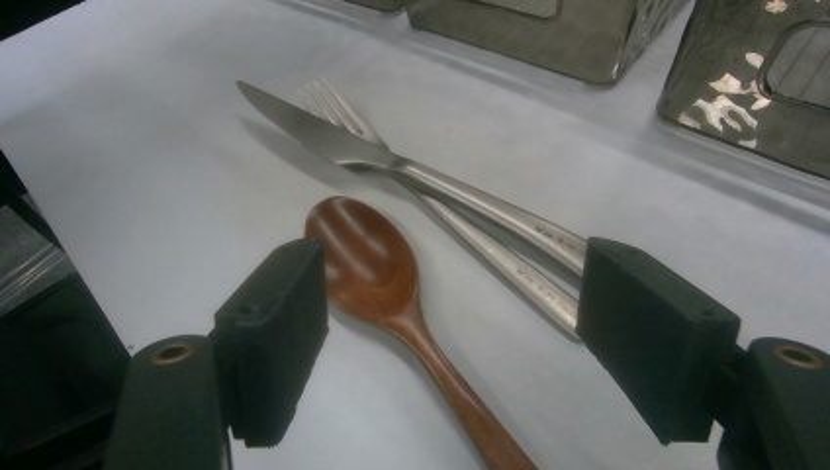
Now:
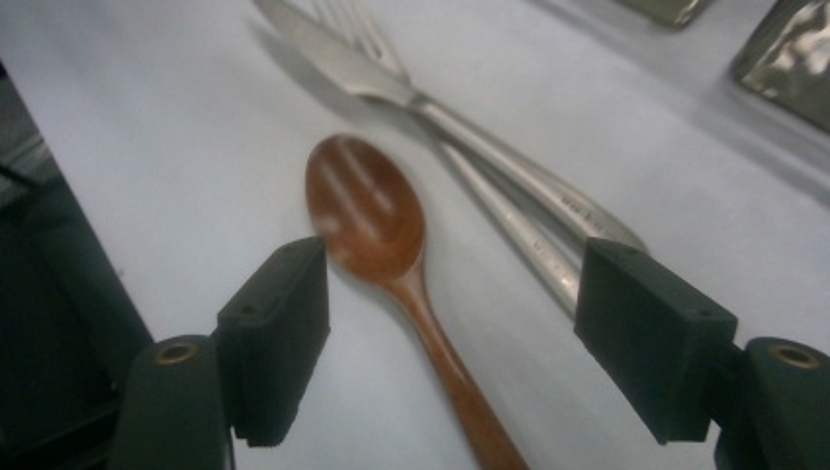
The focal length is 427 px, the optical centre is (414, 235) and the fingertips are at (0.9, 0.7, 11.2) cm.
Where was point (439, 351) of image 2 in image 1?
[443, 375]
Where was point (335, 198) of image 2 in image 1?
[333, 250]
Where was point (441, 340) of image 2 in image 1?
[443, 364]
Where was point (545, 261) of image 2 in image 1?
[529, 284]
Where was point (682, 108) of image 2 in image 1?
[624, 145]
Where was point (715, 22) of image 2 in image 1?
[637, 78]
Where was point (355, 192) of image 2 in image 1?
[350, 244]
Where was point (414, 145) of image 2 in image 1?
[398, 201]
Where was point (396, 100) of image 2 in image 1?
[379, 165]
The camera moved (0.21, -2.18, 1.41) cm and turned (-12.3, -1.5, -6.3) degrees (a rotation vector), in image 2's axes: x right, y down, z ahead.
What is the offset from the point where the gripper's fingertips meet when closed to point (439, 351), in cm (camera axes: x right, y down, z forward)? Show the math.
Match in image 1: (443, 375)
Lens distortion: small
With the camera's turn undone = (443, 375) rotated by (12.3, 1.5, 6.3) degrees = (443, 282)
Shift in y = 282 − 351 = -69 px
Pixels from centre = 282 − 235 = 47 px
Depth = (focal length × move down − pixels from centre × move ahead) / shift = (427 × (-2.18) − 47 × 1.41) / (-69) = (-930.86 − 66.27) / (-69) = -997.13 / (-69) = 14.5 cm
Right of the camera = (x − centre x) × depth / focal length = (439 − 414) × 14.5 / 427 = 0.8 cm
Down from the camera = (y − centre y) × depth / focal length = (351 − 235) × 14.5 / 427 = 3.9 cm
From the fingertips = (right, down, depth) − fingertips = (0.8, 3.9, 14.5) − (0.9, 0.7, 11.2) = (-0.1, 3.2, 3.3) cm
Between the fingers? no
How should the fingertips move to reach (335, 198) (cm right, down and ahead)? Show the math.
Match in image 1: (333, 250)
Lens distortion: small
With the camera's turn undone = (333, 250) rotated by (12.3, 1.5, 6.3) degrees = (347, 149)
Shift in y = 149 − 198 = -49 px
Pixels from centre = 149 − 235 = -86 px
Depth = (focal length × move down − pixels from centre × move ahead) / shift = (427 × (-2.18) − (-86) × 1.41) / (-49) = (-930.86 − (-121.26)) / (-49) = -809.6 / (-49) = 16.5 cm
Right of the camera = (x − centre x) × depth / focal length = (335 − 414) × 16.5 / 427 = -3.1 cm
Down from the camera = (y − centre y) × depth / focal length = (198 − 235) × 16.5 / 427 = -1.4 cm
From the fingertips = (right, down, depth) − fingertips = (-3.1, -1.4, 16.5) − (0.9, 0.7, 11.2) = (-4.0, -2.1, 5.3) cm
Between the fingers? no
